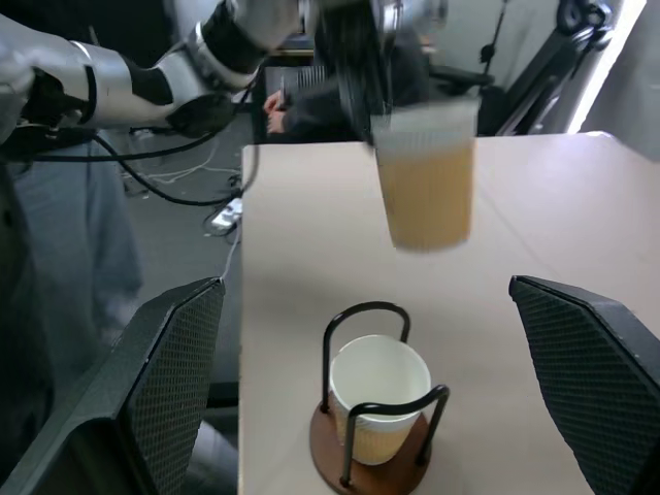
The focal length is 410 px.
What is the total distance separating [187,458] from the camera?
0.075 m

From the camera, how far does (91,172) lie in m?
0.721

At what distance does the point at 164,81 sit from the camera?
37.8 centimetres

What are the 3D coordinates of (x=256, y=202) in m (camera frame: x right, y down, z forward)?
(-0.108, -0.072, 0.636)

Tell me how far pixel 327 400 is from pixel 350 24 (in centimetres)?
29.4

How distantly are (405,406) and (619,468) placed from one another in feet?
0.619

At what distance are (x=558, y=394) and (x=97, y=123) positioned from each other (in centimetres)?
38.7

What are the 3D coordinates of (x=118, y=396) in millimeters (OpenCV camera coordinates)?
(-30, 21, 60)

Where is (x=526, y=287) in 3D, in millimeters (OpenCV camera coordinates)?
(48, 9, 99)

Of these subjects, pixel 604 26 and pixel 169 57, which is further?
pixel 604 26

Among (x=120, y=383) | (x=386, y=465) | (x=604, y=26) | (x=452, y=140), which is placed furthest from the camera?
(x=604, y=26)

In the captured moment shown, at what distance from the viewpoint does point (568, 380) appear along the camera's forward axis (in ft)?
0.266

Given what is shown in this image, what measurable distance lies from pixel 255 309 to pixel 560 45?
1.018 metres

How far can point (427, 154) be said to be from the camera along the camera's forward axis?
0.805 ft

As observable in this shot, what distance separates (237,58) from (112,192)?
55.3cm

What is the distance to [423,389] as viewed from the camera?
274 millimetres

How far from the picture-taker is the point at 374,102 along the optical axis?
271 millimetres

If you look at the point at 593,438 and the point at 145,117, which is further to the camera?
the point at 145,117

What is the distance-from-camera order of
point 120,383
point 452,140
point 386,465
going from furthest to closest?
point 386,465 → point 452,140 → point 120,383

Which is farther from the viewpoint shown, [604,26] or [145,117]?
[604,26]

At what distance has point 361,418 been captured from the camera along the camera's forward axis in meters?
0.268

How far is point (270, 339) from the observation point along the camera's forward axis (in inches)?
16.87

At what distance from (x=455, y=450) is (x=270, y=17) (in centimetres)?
39.4
